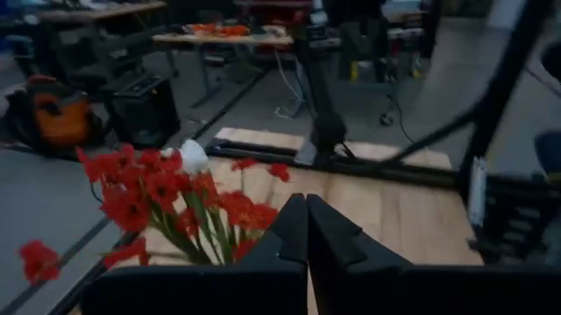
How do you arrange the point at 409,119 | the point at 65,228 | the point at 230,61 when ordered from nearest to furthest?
the point at 65,228
the point at 409,119
the point at 230,61

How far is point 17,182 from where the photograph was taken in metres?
2.281

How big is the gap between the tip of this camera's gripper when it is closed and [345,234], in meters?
0.038

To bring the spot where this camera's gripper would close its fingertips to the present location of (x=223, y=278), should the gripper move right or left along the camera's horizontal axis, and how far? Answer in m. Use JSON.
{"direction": "left", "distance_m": 0.017}

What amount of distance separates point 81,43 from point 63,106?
1.283 m

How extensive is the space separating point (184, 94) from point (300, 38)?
3.347 meters

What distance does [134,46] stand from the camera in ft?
12.194

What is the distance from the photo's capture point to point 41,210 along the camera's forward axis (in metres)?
1.999

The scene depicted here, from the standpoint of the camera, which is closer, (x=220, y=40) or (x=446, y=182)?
(x=446, y=182)

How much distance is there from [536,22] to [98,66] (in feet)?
13.304

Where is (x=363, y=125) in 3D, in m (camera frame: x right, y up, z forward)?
(0.834, 0.357, 2.925)

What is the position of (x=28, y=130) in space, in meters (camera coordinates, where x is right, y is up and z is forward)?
(-2.332, 0.270, 2.577)

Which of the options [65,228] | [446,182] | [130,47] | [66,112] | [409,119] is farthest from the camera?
[130,47]

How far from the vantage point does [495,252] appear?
1.933 feet

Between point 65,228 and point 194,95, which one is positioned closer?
point 65,228

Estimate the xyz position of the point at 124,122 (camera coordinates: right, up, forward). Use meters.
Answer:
(-1.450, 0.341, 2.582)

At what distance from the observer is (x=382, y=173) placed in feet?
2.623

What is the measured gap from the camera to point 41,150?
102.79 inches

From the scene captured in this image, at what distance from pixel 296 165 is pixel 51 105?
2.752m

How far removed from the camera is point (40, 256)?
210 mm

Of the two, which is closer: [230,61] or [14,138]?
[14,138]

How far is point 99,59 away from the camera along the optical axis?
10.958 feet

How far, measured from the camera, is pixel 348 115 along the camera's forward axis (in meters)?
3.111

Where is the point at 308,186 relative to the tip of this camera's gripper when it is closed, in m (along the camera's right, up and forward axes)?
(0.064, -0.055, 0.680)

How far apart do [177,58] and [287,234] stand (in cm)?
559.4

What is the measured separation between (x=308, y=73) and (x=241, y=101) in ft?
9.543

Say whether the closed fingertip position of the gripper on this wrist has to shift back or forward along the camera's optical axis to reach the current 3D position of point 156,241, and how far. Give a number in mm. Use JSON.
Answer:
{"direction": "forward", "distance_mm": 529}
